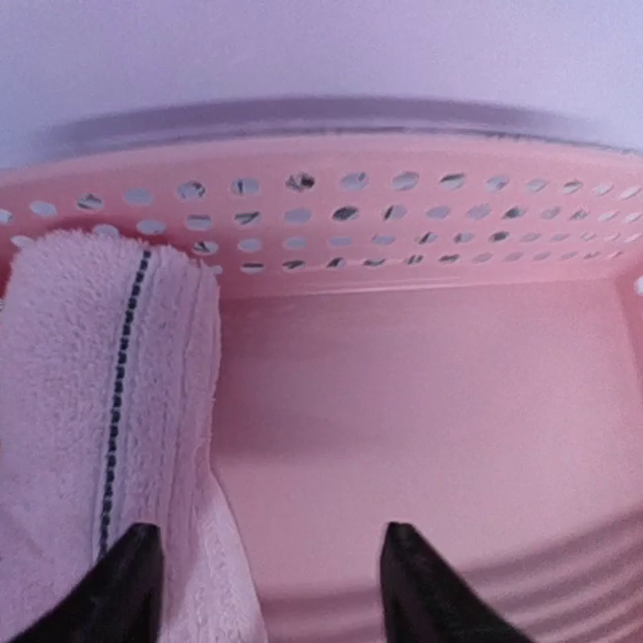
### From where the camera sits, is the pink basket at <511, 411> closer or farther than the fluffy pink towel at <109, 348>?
Farther.

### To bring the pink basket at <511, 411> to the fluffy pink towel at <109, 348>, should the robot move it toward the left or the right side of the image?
Left.

